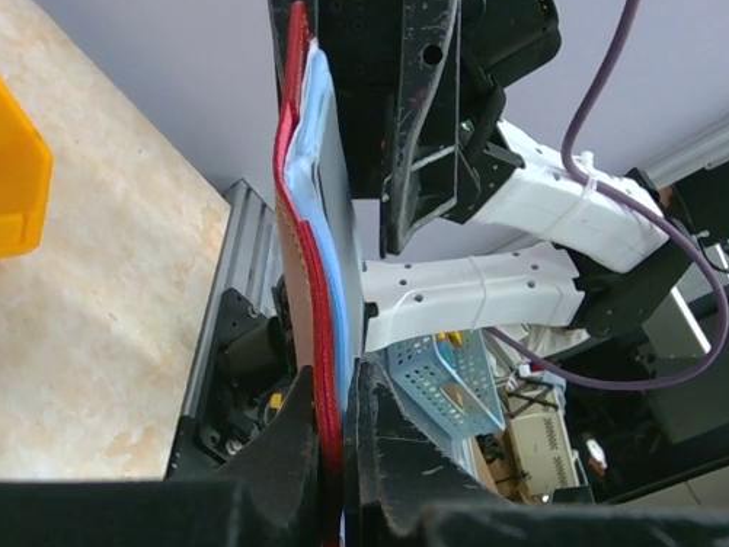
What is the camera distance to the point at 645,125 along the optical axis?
79.9cm

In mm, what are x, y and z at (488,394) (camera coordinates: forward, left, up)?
(970, -190, -188)

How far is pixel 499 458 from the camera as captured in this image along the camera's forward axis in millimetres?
3270

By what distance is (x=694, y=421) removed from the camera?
4.12 metres

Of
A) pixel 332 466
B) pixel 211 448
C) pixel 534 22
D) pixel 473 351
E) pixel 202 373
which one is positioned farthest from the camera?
pixel 473 351

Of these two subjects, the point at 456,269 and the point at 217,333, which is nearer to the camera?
the point at 456,269

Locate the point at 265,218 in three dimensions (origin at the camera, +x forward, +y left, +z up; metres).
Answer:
(0.811, 0.128, 0.070)

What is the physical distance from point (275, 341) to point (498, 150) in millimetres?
254

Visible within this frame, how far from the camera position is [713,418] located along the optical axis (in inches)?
160.86

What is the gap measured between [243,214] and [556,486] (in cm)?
270.1

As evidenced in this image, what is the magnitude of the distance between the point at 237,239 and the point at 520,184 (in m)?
0.39

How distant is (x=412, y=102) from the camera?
0.784 feet

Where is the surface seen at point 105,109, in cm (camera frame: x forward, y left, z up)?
(62.6, 26.0, 16.4)

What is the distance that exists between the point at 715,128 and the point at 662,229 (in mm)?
390

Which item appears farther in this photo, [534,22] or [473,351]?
[473,351]

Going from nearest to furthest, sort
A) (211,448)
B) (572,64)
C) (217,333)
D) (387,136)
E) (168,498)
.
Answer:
(168,498) < (387,136) < (211,448) < (217,333) < (572,64)

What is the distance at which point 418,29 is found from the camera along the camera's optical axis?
0.799 ft

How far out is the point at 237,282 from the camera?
0.67 m

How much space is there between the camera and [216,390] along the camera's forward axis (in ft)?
1.76

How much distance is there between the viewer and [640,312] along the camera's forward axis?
56.4 centimetres

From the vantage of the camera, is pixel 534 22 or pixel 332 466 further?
pixel 534 22

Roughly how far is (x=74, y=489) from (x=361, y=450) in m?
0.06

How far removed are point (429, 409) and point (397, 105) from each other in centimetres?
74.1
